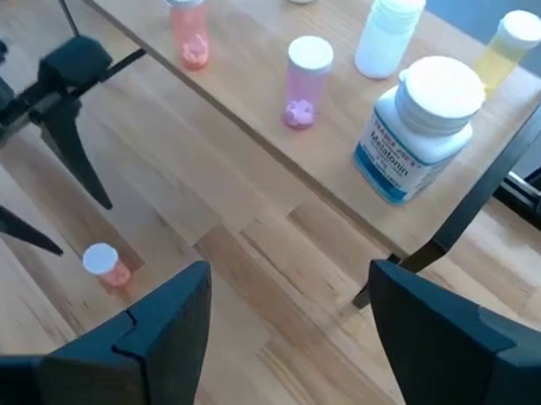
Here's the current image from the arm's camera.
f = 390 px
Q: Could a parallel gripper set to 0.041 m close around the pale pink bottle @ (x=102, y=264)? Return a boolean.
A: True
Q: Tell me how far into the scene the pale pink bottle @ (x=102, y=264) sits, measured from the camera. Roughly is fine.
A: 0.32 m.
Q: Quick one: depth of the plain white bottle @ (x=392, y=18)? Roughly is fine.
A: 0.25 m.
Q: At what distance from the camera does the yellowish bottle @ (x=520, y=35) appear? Roughly is fine.
A: 0.23 m.
